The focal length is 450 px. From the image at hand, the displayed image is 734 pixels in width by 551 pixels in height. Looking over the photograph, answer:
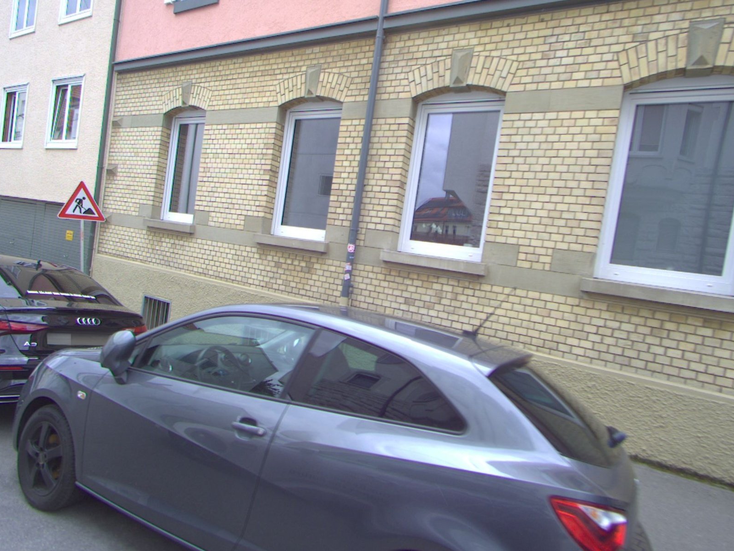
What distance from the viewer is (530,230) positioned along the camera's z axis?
495 cm

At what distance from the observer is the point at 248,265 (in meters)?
7.14

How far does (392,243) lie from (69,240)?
845cm

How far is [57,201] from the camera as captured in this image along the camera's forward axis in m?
10.3

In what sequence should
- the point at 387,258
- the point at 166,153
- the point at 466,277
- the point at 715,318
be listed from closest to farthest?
the point at 715,318, the point at 466,277, the point at 387,258, the point at 166,153

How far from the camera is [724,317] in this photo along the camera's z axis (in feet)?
13.3

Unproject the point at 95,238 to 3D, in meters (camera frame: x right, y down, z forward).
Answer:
(-5.55, -0.74, 9.28)

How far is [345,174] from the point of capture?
6255mm

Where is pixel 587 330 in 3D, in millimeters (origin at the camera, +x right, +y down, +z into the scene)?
(2254, 547, 4624)

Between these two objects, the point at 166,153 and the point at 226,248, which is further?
the point at 166,153

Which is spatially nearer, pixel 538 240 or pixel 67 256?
pixel 538 240

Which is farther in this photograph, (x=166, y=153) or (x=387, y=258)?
(x=166, y=153)

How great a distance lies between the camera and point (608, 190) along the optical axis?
459 centimetres

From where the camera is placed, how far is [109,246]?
913 centimetres

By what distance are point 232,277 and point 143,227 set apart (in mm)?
2564

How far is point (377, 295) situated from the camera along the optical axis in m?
5.89

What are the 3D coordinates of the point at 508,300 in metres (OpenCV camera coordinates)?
(1.58, 0.28, 5.03)

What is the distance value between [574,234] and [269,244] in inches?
164

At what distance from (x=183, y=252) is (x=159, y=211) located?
1213 mm

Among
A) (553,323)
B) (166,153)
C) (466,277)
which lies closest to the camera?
(553,323)

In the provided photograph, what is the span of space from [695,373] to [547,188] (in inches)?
86.0

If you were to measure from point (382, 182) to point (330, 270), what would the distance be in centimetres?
134

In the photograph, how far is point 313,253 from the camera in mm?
6441
